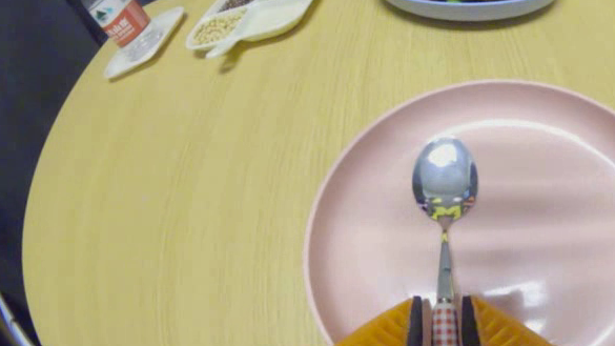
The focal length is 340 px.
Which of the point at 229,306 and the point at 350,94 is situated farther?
the point at 350,94

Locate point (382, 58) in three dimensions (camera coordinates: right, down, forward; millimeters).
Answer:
(54, -105, 254)

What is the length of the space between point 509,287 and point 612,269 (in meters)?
0.059

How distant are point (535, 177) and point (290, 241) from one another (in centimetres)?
15.1

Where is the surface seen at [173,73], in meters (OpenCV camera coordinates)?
(-0.169, -0.122, 0.359)

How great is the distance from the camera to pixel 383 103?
0.754ft

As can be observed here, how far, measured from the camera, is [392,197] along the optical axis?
7.23 inches

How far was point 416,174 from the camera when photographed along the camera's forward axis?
0.180m

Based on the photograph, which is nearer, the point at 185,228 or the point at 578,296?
the point at 578,296

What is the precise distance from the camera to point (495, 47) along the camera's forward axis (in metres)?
0.221

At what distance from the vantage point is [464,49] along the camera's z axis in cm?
23.0

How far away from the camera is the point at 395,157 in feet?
0.622

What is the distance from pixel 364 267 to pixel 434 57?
0.611 feet

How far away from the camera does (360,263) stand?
17.1 cm

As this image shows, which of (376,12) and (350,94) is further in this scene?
(376,12)

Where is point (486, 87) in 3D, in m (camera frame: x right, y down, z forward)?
(0.102, -0.059, 0.173)

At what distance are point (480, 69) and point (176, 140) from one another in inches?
10.47

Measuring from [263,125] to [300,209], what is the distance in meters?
0.086

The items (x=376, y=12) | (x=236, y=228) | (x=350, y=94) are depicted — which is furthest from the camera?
(x=376, y=12)

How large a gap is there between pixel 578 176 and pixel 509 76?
104mm

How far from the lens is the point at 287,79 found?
277mm

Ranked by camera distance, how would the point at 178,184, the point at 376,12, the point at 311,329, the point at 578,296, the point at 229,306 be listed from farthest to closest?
the point at 376,12 > the point at 178,184 > the point at 229,306 > the point at 311,329 > the point at 578,296

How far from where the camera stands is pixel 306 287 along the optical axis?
0.156 meters
